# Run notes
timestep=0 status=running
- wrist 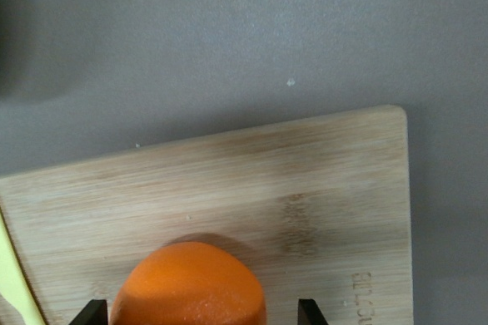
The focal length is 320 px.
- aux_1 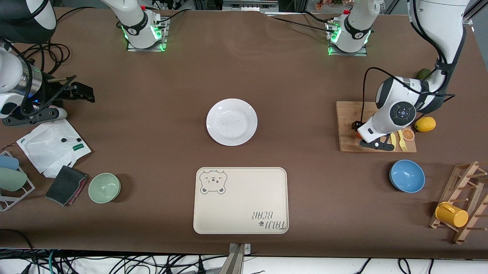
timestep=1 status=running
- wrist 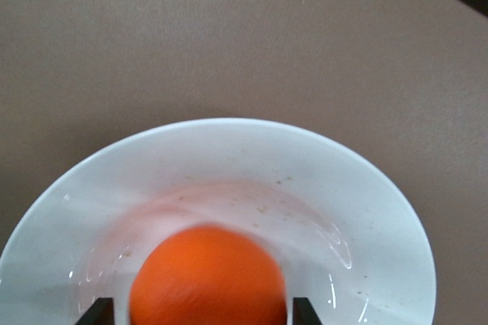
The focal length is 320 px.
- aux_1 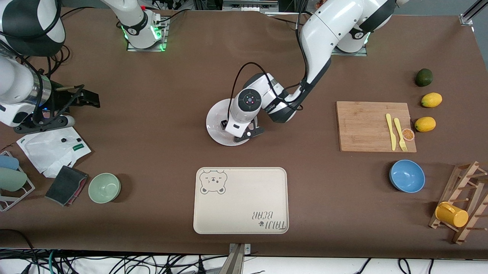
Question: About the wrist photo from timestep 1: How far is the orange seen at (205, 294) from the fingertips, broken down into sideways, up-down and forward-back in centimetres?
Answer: Right: 0.3 cm, up: 2.1 cm and back: 3.4 cm

